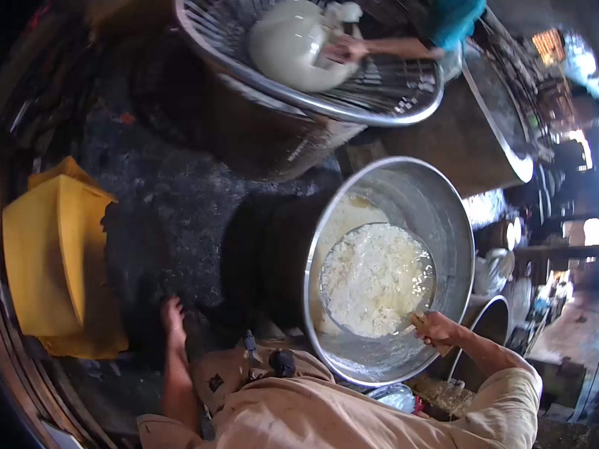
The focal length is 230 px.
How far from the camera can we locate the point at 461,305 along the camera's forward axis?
74.4 centimetres

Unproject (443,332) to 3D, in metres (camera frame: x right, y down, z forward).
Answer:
(0.309, 0.237, 0.390)

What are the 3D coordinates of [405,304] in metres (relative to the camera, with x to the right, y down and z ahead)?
(0.255, 0.195, 0.496)

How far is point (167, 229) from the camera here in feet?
3.619

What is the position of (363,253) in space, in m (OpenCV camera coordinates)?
(0.149, 0.069, 0.522)

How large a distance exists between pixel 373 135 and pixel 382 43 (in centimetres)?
90.9

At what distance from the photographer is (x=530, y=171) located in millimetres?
999

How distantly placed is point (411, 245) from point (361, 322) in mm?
222

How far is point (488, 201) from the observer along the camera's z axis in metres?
2.123

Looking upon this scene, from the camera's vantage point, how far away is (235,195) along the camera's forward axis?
1.239 meters

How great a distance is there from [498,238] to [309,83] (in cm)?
266.4

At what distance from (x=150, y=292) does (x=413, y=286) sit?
1.289 meters

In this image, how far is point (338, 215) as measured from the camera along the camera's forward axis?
1115 millimetres

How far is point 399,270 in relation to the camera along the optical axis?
19.83 inches

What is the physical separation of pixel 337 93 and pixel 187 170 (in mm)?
858

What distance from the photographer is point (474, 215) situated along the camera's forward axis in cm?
200.4

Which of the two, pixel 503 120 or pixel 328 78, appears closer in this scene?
pixel 328 78

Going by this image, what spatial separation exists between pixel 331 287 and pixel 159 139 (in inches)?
45.66

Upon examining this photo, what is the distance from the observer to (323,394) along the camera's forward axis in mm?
261
